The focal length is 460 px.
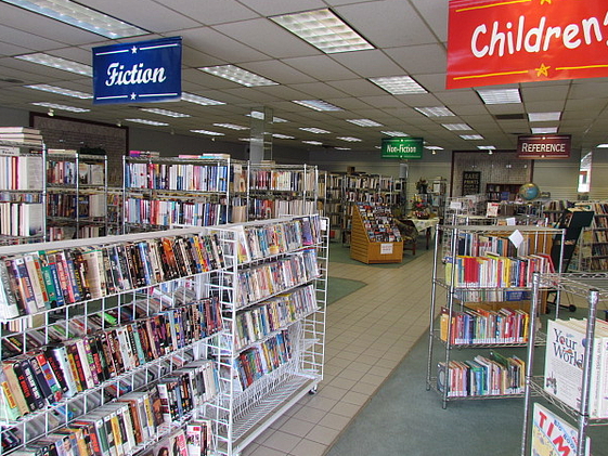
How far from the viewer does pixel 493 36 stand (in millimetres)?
2868

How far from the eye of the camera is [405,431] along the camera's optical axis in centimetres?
361

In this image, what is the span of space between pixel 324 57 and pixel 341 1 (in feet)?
5.56

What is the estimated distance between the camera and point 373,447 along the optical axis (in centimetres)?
335

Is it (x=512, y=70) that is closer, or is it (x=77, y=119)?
(x=512, y=70)

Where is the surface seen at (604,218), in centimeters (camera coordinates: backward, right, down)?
(-1098, 714, -23)

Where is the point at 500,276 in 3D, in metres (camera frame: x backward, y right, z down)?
(-4.05, 1.72, 0.43)

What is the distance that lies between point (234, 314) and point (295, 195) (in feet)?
18.0

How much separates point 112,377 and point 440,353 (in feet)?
13.2

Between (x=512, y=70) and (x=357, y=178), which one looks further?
(x=357, y=178)

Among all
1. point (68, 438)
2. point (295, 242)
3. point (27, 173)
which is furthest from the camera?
point (27, 173)

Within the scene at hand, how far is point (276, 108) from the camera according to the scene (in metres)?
9.31

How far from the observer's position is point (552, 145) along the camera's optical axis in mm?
10793

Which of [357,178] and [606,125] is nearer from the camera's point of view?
[606,125]

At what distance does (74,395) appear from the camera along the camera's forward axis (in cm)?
202

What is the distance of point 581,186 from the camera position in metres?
15.9

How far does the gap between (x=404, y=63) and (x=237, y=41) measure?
1976 mm

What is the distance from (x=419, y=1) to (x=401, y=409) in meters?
3.34

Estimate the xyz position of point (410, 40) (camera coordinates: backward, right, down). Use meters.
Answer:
(-4.61, 1.06, -1.87)

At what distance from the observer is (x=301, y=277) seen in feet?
13.2

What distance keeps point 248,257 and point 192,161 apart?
3.75m

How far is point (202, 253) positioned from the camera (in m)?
2.84

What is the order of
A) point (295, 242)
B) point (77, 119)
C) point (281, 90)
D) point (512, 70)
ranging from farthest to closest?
point (77, 119) → point (281, 90) → point (295, 242) → point (512, 70)
